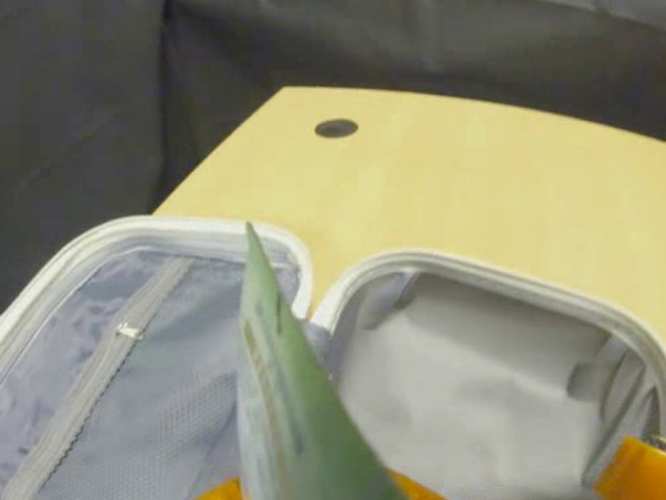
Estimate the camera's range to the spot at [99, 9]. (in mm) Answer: 767 millimetres
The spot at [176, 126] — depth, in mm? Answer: 1175 millimetres
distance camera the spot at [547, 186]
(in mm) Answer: 472 millimetres
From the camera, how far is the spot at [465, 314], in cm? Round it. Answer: 29 centimetres
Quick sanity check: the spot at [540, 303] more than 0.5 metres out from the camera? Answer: No
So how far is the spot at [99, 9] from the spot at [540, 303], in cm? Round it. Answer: 113 centimetres
